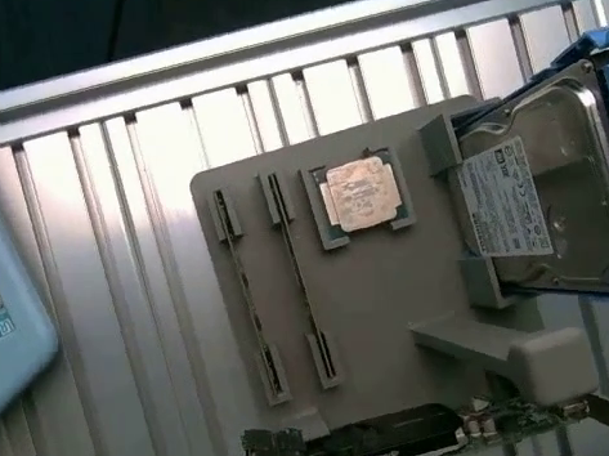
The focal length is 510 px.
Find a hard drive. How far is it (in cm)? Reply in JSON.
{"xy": [545, 204], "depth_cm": 24.6}
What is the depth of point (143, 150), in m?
0.348
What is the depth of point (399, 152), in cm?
34.5
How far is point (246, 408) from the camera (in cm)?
34.7
